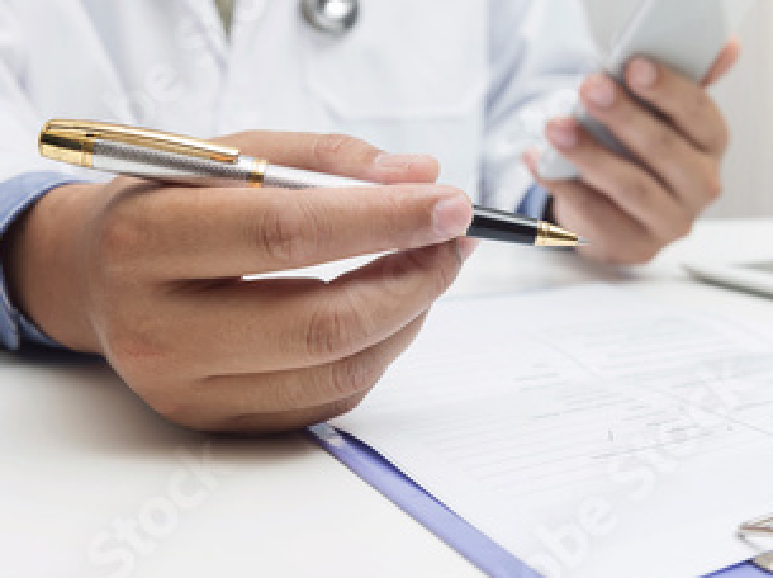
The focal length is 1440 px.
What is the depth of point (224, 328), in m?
0.405
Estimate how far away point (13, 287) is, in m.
0.502
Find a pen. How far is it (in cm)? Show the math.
Pixel: (242, 171)
Opposite edges: (39, 135), (581, 242)
Span in pixels = sqrt((581 - 39)^2 + (242 - 135)^2) = 552 px
Actual span: about 15.4 cm
Depth = focal length * actual span / span in pixels = 1440 * 15.4 / 552 = 40.2 cm
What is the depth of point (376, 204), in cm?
39.5
